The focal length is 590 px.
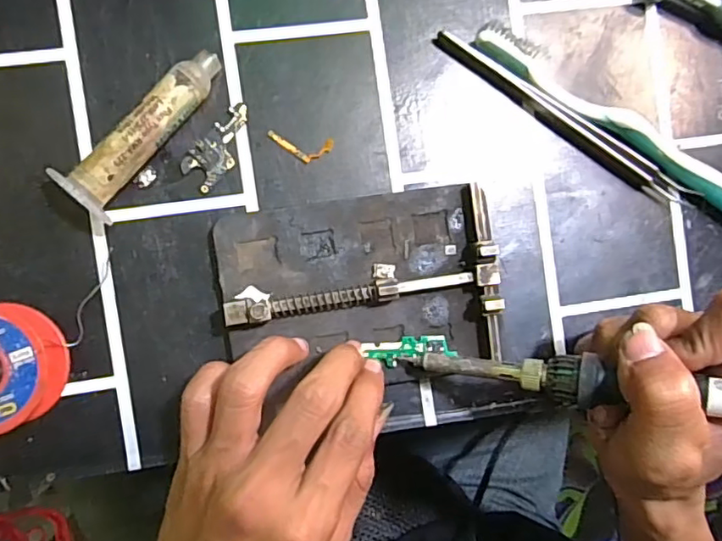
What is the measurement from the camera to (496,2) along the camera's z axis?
0.300m

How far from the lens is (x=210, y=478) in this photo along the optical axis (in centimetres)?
22.6

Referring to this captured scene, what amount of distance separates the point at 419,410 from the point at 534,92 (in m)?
0.164

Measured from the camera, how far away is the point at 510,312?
0.959 ft

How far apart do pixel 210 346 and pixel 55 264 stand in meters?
0.079

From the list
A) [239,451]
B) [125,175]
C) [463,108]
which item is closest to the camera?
[239,451]

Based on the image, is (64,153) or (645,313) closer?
(645,313)

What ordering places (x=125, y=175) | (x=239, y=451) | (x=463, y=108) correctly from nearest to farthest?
(x=239, y=451) < (x=125, y=175) < (x=463, y=108)

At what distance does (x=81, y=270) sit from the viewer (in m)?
0.268

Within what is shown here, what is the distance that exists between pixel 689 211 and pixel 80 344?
0.306m

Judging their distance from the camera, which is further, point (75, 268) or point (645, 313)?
point (75, 268)

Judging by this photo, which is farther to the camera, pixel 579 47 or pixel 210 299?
pixel 579 47

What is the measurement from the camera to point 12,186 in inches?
10.51

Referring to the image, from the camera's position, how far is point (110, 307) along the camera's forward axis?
0.881ft

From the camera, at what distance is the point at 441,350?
0.276 metres

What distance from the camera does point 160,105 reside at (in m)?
0.259

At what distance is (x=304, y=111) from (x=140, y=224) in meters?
0.094

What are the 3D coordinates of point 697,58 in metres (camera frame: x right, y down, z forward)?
(0.170, -0.106, 0.308)

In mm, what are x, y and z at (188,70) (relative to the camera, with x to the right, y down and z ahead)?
(-76, -87, 263)

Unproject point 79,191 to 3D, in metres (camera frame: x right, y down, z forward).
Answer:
(-0.119, -0.033, 0.250)

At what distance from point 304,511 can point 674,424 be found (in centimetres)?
13.6

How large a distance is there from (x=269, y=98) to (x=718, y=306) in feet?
0.686

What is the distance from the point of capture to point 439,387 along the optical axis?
28.6cm
